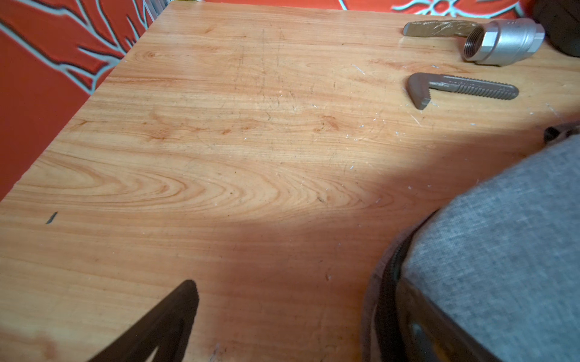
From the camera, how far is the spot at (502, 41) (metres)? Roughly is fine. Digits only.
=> 0.24
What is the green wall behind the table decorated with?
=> The wall is red, with pale branching lines.
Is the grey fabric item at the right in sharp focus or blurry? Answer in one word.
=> Blurry
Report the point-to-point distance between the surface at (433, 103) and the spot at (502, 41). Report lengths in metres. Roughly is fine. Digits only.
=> 0.12
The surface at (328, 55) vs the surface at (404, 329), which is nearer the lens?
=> surface at (404, 329)
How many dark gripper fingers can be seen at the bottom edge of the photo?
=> Two gripper fingers can be seen at the bottom edge.
